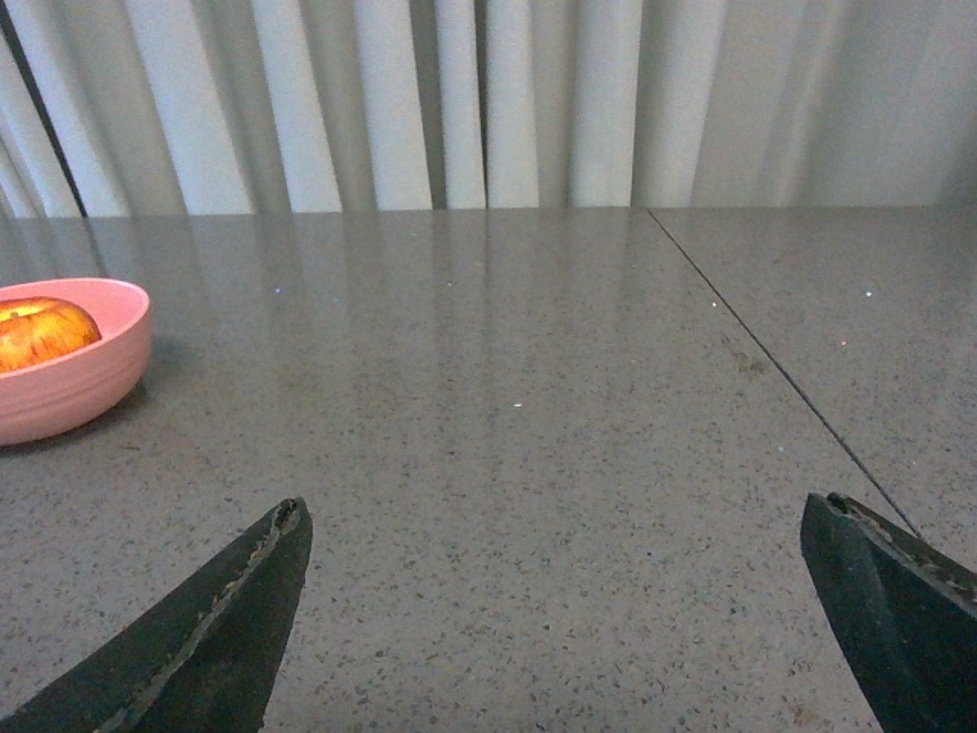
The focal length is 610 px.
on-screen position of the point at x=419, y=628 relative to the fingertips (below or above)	below
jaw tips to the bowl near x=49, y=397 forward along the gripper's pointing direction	170 millimeters
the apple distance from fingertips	332 millimeters
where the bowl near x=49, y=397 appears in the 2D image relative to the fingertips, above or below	above
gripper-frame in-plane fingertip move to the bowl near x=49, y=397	221 millimeters left, 86 millimeters down
